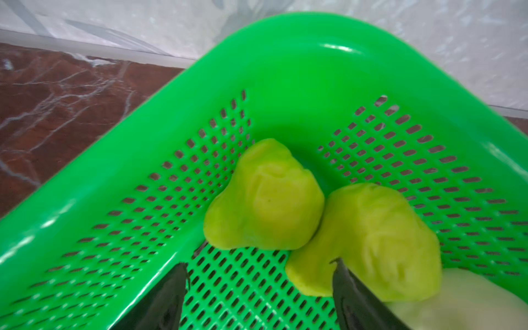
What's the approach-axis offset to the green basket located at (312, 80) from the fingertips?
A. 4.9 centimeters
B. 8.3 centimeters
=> A. 4.9 centimeters
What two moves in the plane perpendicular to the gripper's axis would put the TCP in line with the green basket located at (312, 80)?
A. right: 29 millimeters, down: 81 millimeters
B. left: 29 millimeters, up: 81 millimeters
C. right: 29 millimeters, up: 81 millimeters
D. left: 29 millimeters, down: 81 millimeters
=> C. right: 29 millimeters, up: 81 millimeters
